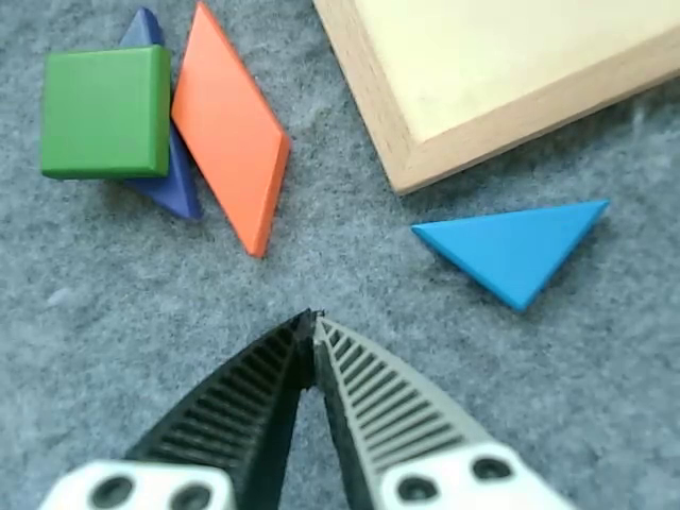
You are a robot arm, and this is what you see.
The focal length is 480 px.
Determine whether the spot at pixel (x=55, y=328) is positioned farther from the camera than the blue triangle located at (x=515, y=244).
Yes
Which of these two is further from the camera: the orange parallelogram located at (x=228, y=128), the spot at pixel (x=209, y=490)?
The orange parallelogram located at (x=228, y=128)
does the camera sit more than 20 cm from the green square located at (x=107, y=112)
No
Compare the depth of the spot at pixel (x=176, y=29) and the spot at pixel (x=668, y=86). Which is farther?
The spot at pixel (x=176, y=29)
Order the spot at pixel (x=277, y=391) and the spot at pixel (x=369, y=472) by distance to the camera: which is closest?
The spot at pixel (x=369, y=472)
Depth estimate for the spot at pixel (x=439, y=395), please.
9.1 cm
